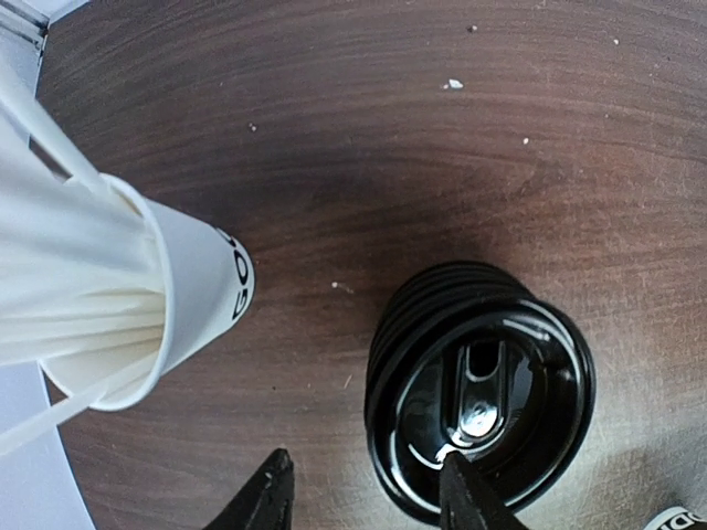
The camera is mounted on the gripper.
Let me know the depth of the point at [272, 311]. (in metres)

0.217 metres

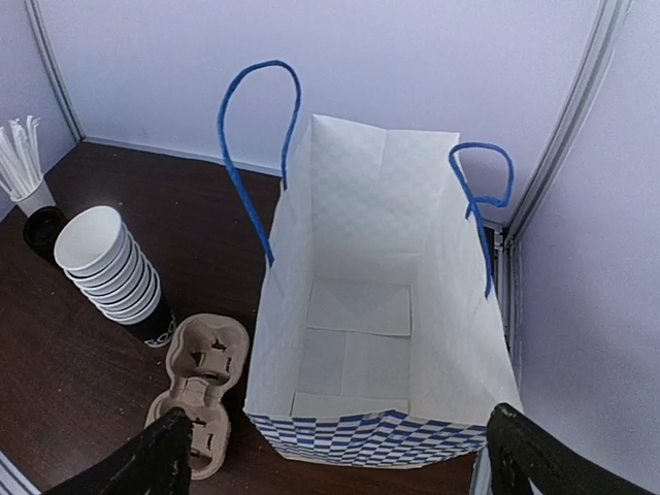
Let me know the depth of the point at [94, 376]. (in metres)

0.410 metres

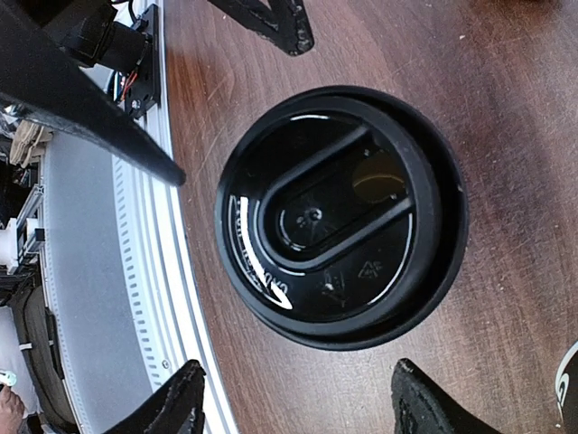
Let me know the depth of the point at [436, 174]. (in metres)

0.081 metres

